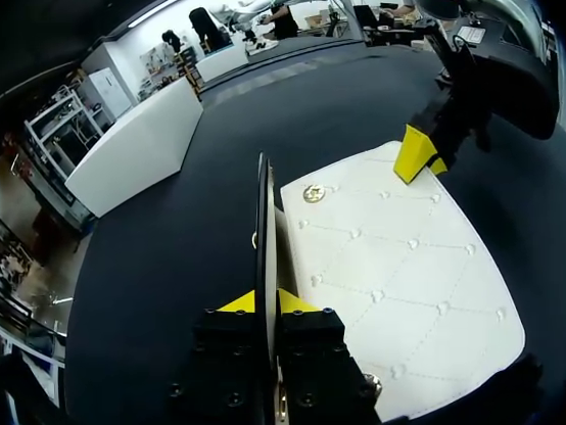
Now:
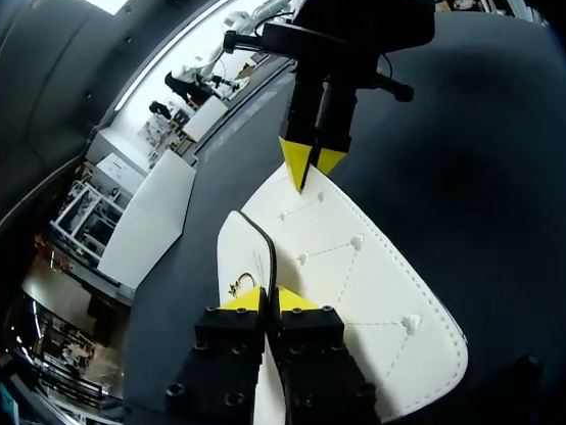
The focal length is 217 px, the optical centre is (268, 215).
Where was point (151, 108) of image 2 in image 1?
[164, 36]
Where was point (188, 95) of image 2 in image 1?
[205, 36]
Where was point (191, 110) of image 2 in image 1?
[201, 52]
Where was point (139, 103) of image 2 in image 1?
[154, 27]
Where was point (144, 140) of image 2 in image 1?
[144, 65]
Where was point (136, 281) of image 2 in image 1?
[103, 207]
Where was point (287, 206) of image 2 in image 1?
[387, 194]
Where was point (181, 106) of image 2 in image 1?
[193, 44]
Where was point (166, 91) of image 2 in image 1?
[185, 24]
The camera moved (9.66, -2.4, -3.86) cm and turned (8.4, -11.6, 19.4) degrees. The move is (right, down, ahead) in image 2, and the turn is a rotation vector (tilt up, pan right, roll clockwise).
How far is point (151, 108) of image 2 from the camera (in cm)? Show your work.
In image 1: (164, 36)
Lens distortion: too large to triangulate
Depth: about 404.2 cm
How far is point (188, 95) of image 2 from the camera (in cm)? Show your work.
In image 1: (205, 36)
Lens distortion: too large to triangulate
Depth: about 383.3 cm
